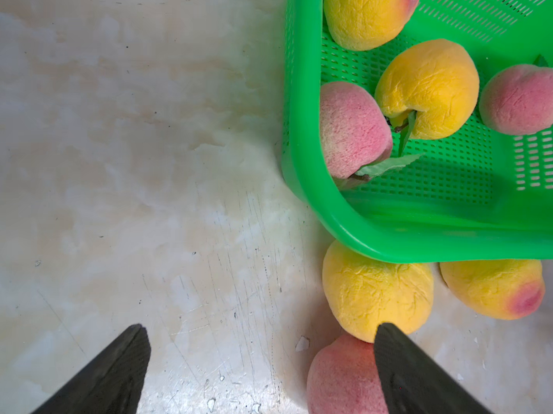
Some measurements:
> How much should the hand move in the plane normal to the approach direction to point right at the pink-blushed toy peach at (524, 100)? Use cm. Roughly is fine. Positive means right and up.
(27, 5)
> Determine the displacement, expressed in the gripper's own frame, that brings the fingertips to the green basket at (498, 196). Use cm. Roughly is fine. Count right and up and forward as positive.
(29, -6, 22)
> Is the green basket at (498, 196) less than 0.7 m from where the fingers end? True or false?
True.
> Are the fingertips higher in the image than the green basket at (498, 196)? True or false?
False.
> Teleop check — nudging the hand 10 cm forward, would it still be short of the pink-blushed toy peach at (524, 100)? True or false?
True.
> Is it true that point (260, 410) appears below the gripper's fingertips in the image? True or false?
True.
